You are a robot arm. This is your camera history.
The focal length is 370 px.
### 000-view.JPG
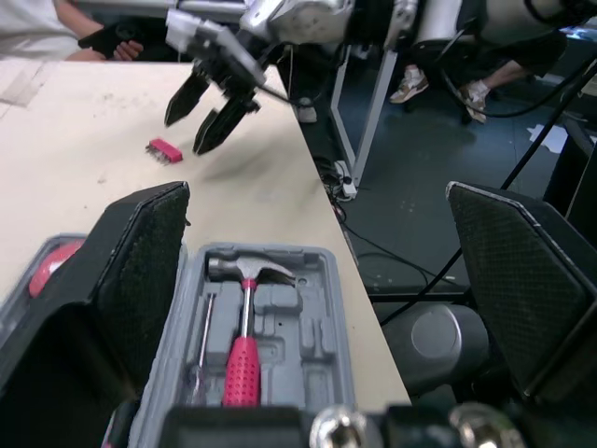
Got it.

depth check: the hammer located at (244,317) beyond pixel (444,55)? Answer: no
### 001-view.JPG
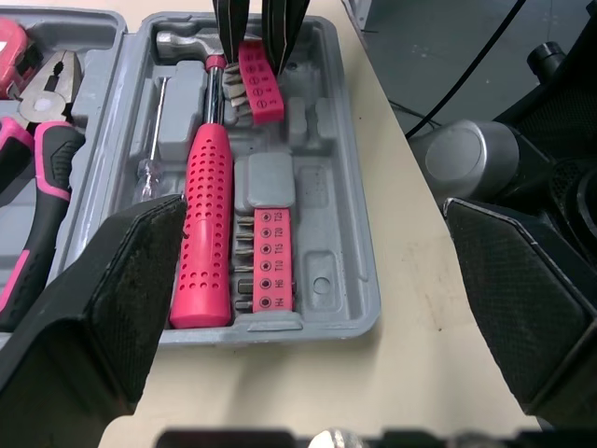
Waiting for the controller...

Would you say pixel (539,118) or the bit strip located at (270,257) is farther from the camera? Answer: Probably pixel (539,118).
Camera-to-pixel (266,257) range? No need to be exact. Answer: 0.15 m.
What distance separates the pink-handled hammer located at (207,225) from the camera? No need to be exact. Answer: 0.16 m or so.
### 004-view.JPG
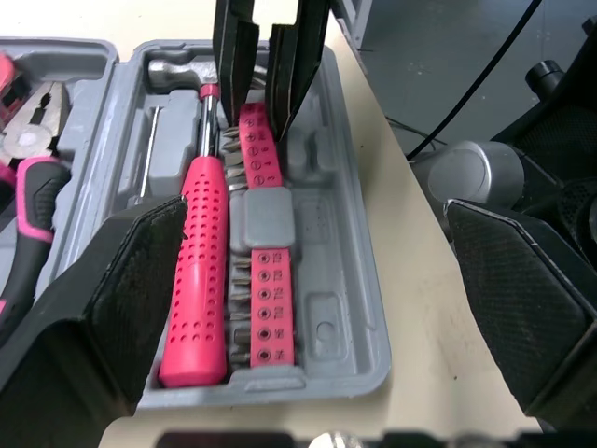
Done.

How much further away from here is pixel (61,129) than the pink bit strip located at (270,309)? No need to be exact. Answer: Something like 0.04 m.
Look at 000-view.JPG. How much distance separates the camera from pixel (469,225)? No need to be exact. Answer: I'd say 0.09 m.
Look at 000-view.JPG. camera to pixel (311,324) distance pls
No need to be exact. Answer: The depth is 0.29 m.
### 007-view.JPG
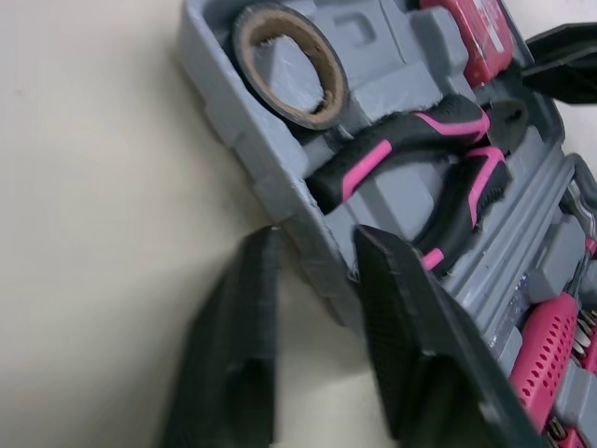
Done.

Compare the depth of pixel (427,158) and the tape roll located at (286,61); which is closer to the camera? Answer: It's the tape roll located at (286,61).
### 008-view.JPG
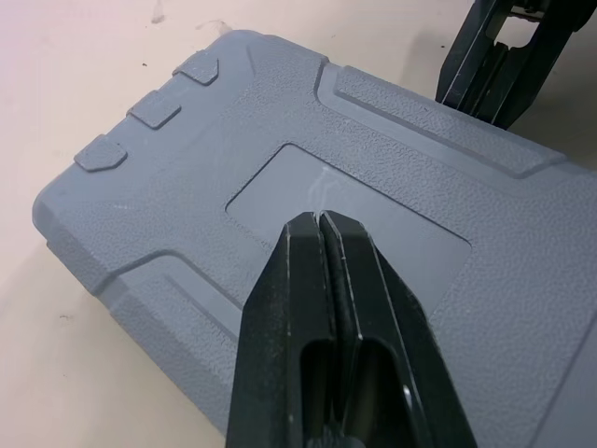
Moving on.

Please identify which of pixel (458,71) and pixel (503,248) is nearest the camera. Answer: Pixel (503,248) is closer to the camera.
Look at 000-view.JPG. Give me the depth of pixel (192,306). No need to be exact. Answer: Around 0.28 m.
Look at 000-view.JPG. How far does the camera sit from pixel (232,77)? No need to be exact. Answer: The depth is 0.37 m.
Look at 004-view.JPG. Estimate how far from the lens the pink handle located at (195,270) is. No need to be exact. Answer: Close to 0.14 m.
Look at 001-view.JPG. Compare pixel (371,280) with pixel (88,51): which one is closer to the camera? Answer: Pretty sure it's pixel (371,280).
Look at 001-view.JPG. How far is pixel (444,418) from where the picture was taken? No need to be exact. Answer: 0.15 m.
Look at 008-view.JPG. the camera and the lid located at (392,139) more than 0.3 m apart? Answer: no
